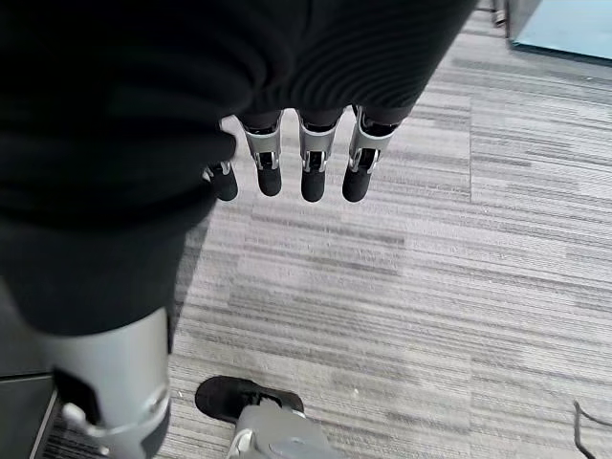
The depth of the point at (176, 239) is 7.1 centimeters.
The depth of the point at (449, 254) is 60.0 centimeters.
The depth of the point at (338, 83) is 7.4 centimeters.
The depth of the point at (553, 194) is 63.0 centimeters.
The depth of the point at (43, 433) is 33.1 centimeters.
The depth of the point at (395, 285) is 58.6 centimeters.
